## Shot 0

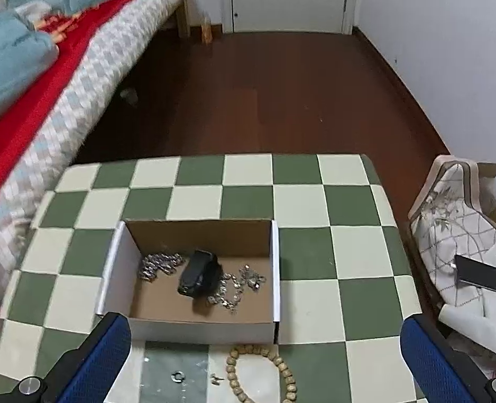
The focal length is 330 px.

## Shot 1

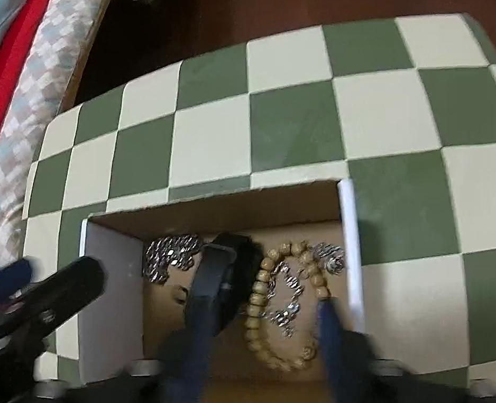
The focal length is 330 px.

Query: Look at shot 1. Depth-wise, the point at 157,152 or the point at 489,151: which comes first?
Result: the point at 489,151
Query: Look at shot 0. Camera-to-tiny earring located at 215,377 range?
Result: 30.4cm
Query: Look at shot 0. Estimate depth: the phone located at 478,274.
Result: 60.5cm
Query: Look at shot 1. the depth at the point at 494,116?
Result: 20.3cm
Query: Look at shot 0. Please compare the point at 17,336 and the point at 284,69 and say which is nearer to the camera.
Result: the point at 17,336
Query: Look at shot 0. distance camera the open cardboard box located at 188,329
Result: 29.3cm
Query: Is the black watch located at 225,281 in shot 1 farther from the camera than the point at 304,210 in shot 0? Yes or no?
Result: no
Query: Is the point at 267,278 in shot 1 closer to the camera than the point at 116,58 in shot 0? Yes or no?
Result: yes
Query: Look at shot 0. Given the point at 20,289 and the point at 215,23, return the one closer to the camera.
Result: the point at 20,289
